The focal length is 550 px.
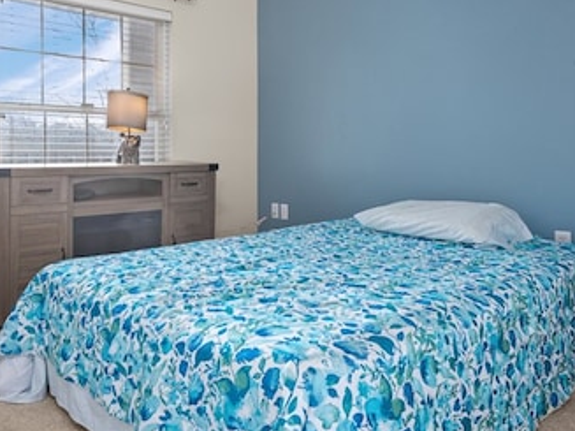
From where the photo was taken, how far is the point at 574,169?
2.66 m

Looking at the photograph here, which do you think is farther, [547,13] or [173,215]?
[173,215]

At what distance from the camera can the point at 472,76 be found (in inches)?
117

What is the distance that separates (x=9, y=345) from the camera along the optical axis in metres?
2.05

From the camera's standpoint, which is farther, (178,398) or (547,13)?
(547,13)

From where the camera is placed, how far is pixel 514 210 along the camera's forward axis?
287 centimetres

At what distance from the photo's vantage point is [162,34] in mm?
3653

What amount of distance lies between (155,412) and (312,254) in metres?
1.01

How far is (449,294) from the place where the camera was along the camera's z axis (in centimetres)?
169

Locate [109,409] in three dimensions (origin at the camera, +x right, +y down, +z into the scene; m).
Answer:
(-0.53, 0.57, 1.67)

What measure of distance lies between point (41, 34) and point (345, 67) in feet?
6.25

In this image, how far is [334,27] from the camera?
11.9 feet

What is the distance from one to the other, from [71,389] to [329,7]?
283 centimetres

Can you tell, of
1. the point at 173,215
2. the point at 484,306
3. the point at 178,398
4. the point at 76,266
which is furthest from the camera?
the point at 173,215

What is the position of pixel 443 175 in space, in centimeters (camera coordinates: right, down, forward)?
(90, -24, 315)

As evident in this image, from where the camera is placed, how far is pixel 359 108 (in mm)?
3532

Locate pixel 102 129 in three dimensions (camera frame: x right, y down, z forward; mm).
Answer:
(-1178, -556, 3419)

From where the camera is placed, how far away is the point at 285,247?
7.95ft

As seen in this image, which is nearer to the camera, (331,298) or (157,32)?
(331,298)

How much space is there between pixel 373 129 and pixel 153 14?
1.65m

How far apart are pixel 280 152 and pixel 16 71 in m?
1.87

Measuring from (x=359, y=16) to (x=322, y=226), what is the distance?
1.46 metres

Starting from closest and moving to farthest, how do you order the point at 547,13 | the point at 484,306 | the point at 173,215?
the point at 484,306
the point at 547,13
the point at 173,215
